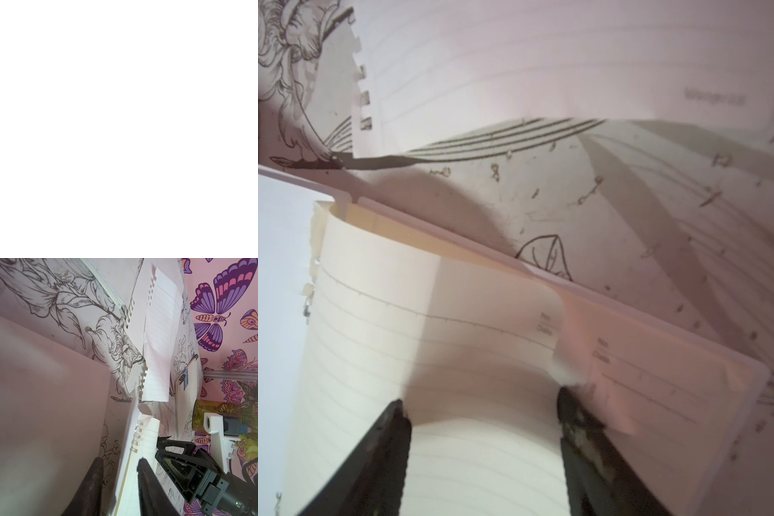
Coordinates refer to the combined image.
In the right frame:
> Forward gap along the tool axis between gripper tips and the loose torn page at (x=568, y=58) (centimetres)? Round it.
Approximately 4 centimetres.
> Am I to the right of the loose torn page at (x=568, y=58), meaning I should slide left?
Nope.
